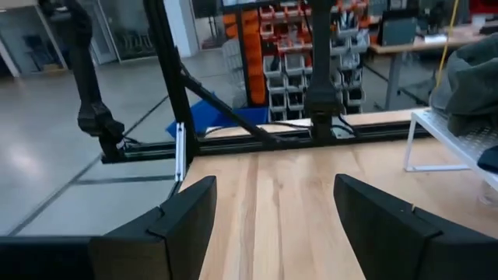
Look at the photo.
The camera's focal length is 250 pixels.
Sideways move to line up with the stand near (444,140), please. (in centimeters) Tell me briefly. Best guess: 30.2 cm to the right.
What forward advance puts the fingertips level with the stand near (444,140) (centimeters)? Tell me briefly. About 28.2 cm.
